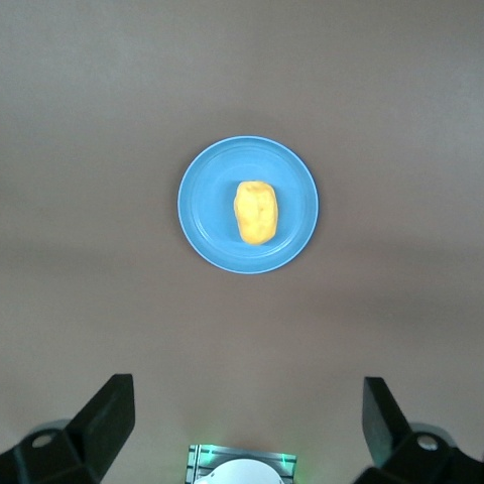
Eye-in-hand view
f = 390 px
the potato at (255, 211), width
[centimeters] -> 6.1 centimeters
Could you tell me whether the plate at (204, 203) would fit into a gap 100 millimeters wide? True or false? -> False
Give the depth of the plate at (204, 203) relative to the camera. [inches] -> 22.5 inches
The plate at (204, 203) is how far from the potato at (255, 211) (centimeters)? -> 8.7 centimeters
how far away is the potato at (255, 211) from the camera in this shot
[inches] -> 21.0 inches
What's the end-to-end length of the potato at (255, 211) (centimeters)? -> 8.8 centimeters
